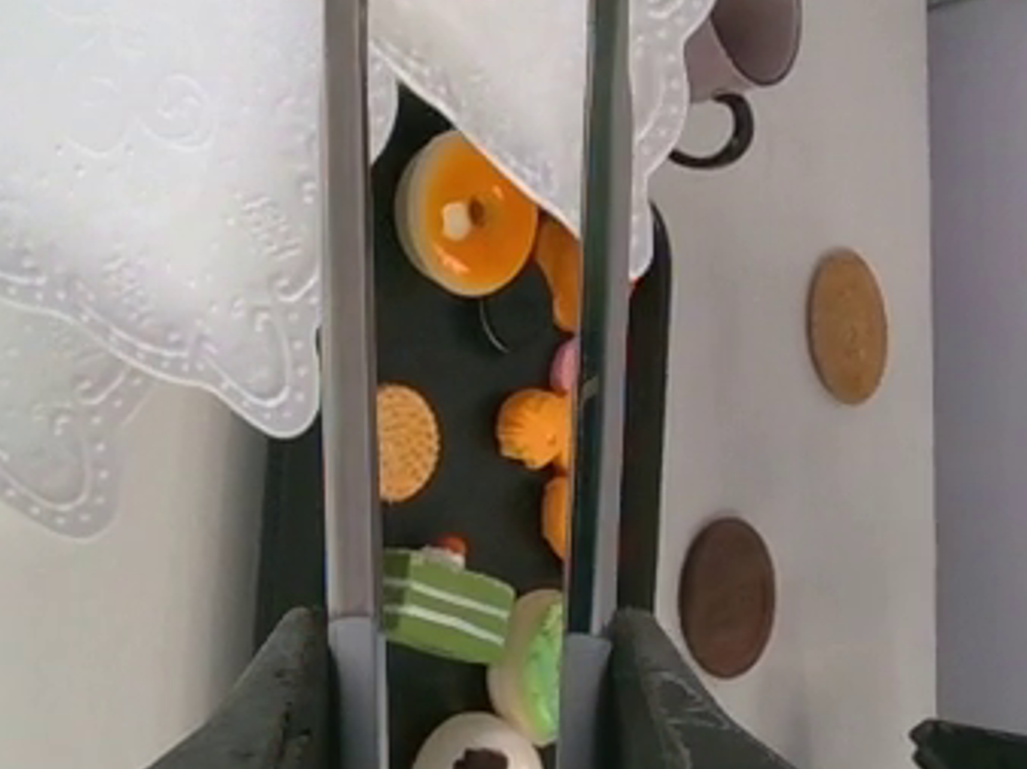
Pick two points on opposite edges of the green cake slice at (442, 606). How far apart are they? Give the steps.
True span ≈ 4.1 cm
Opposite edges: (431, 652), (455, 554)
Span in pixels = √((455 - 431)² + (652 - 554)²) = 101 px
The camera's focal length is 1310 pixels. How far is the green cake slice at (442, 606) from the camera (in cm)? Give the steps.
Distance from the camera = focal length × true span / span in pixels = 1310 × 4.1 / 101 = 53.2 cm
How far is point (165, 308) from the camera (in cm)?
32.1
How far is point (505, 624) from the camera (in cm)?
56.4
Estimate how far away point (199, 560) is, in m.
0.481
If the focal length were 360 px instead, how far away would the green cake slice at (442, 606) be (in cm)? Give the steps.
Distance from the camera = focal length × true span / span in pixels = 360 × 4.1 / 101 = 14.6 cm
